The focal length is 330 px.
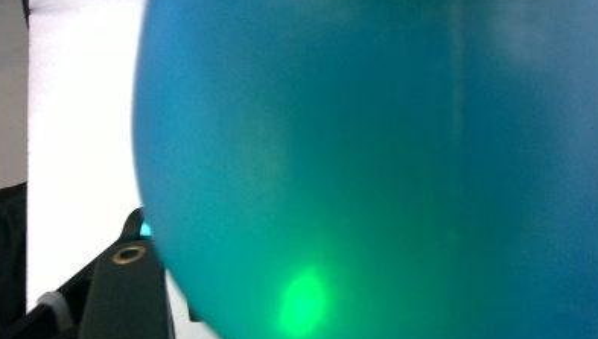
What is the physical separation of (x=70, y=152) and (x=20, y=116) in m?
1.251

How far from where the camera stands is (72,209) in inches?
8.12

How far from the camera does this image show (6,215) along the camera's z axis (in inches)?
13.31

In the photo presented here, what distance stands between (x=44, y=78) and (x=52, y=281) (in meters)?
0.177

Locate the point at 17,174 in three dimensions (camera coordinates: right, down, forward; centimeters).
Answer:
(-86.4, 1.4, 103.1)

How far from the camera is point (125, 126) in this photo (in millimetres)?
240

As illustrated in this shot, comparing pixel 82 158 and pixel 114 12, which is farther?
pixel 114 12

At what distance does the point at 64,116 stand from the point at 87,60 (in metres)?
0.063

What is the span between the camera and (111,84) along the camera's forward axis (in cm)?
26.4

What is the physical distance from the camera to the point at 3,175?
3.376 ft

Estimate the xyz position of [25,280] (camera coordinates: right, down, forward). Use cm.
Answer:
(-25.0, 10.2, 30.8)

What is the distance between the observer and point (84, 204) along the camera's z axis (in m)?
0.208

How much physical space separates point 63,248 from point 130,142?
0.078 meters

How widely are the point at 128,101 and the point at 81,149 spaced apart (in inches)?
1.92

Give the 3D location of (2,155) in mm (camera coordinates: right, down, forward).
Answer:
(-947, -44, 1073)

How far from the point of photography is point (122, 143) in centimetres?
23.2

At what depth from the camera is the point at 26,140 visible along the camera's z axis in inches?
43.36

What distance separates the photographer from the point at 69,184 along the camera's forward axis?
0.216 m

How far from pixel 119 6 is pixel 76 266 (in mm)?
258
